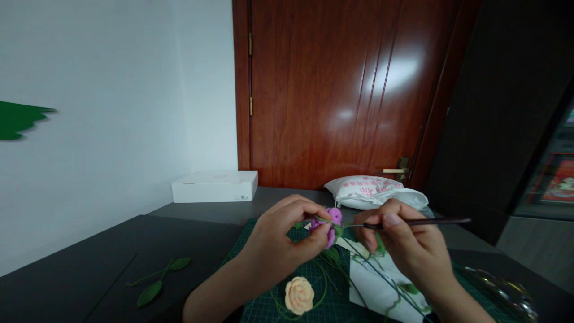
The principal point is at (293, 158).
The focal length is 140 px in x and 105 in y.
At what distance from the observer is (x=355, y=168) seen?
0.83m

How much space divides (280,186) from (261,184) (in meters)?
0.13

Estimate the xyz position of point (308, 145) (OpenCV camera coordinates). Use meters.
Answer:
(0.086, -0.101, 0.836)

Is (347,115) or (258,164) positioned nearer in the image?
(347,115)

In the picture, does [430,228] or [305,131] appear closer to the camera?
[430,228]

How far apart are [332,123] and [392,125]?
1.027 feet

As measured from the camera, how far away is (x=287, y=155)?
86.2 cm

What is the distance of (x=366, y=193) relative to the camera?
1.846ft

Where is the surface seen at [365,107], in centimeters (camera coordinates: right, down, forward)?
(37.3, -36.1, 74.7)

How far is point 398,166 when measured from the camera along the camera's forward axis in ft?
2.57

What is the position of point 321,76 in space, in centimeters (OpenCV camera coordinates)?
(14.0, -56.3, 72.7)

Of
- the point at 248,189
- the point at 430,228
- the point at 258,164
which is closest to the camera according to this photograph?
the point at 430,228

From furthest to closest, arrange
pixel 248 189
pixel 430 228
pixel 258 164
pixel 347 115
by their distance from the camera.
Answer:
pixel 258 164
pixel 347 115
pixel 248 189
pixel 430 228

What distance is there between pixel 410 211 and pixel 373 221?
4.4 cm

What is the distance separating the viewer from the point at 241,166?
914mm

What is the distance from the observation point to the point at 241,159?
2.951ft

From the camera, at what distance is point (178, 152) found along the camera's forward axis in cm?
92.3

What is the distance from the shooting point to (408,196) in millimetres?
545

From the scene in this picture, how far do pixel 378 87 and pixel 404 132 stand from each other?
334 mm

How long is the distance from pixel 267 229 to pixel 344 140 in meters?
0.77

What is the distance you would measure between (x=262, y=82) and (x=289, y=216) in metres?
0.90

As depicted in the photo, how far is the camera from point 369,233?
0.16 m
